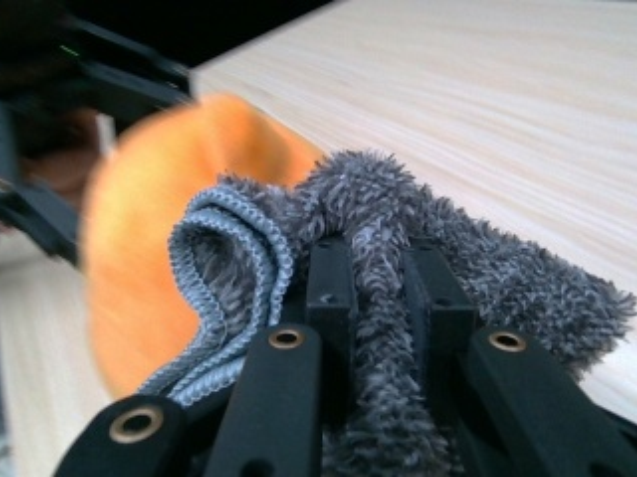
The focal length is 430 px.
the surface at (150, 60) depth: 0.21 m.
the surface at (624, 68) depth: 0.33 m.
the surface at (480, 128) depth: 0.31 m.
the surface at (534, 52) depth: 0.38 m.
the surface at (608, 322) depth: 0.09 m.
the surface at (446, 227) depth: 0.11 m.
